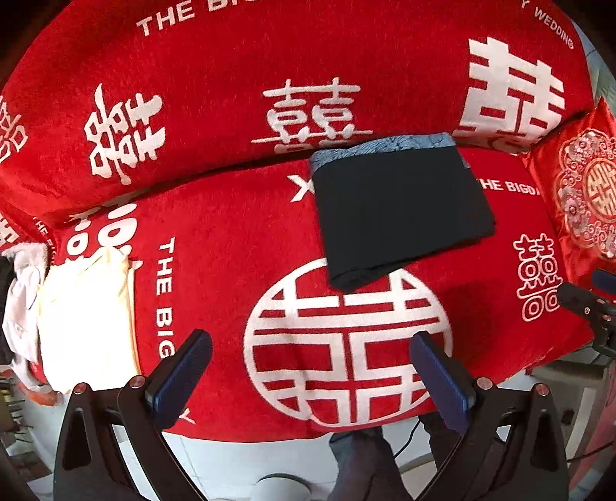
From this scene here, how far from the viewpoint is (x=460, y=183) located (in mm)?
475

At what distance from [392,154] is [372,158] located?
5.3 cm

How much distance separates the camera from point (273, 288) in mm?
498

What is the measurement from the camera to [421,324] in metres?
0.438

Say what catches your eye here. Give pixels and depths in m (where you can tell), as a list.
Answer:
- blue-grey patterned waistband (398, 146): 0.499 m
- pale cream folded cloth (85, 320)

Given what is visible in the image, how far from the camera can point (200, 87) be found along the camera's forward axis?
369mm

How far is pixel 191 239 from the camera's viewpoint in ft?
1.777

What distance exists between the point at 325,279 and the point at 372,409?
302 mm

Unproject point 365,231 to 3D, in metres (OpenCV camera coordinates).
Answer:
(0.113, -0.063, 0.464)

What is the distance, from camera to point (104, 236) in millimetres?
576

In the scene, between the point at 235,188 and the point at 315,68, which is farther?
the point at 235,188

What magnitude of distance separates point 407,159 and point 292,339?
1.582 ft

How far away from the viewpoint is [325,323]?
0.467 meters

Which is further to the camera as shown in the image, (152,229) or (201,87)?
(152,229)

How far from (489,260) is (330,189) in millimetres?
423

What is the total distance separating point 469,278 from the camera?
1.483ft

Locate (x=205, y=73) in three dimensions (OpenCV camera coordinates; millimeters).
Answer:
(-214, -394, 341)
